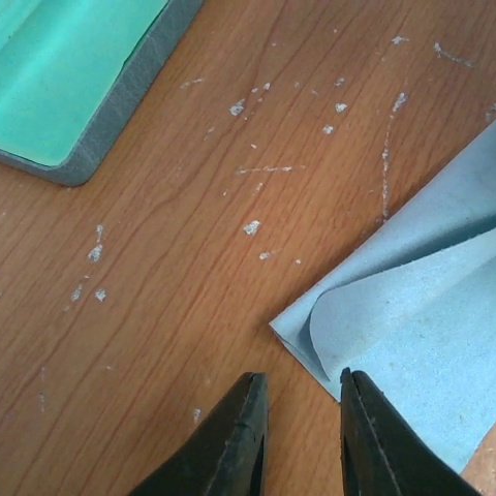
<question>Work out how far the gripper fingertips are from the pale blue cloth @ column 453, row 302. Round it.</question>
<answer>Approximately 7 centimeters.</answer>
